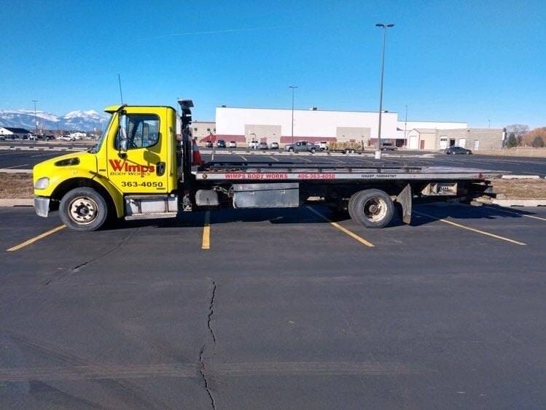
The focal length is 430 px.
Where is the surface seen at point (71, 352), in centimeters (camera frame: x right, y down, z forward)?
(-191, 140, 404)

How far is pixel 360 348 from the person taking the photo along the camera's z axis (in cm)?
425

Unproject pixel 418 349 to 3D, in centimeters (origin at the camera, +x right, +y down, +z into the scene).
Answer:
(146, 144, 427)

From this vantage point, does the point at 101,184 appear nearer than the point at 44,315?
No

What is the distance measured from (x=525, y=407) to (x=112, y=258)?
6.07 meters

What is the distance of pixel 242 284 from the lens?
5.98 metres

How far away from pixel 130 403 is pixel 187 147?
23.1 feet

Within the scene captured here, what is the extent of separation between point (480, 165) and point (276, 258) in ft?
111

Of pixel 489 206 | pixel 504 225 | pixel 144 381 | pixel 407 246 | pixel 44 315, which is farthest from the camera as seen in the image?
pixel 489 206

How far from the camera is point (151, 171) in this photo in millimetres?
8781

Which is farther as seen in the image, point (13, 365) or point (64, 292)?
point (64, 292)

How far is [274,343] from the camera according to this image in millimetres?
4316

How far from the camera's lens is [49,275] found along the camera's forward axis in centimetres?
624

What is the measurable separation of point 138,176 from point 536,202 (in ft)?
41.4

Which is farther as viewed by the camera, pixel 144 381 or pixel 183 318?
pixel 183 318

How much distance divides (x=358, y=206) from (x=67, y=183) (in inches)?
251

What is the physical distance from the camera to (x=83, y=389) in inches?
137

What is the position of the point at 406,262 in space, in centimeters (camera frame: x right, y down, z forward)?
(226, 98, 722)

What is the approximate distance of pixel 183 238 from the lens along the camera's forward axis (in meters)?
8.65

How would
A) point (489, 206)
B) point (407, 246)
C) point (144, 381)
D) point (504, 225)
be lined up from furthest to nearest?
point (489, 206), point (504, 225), point (407, 246), point (144, 381)

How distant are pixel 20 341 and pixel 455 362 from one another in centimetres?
423

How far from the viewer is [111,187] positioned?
28.7 ft

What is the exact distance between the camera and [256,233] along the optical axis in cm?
924
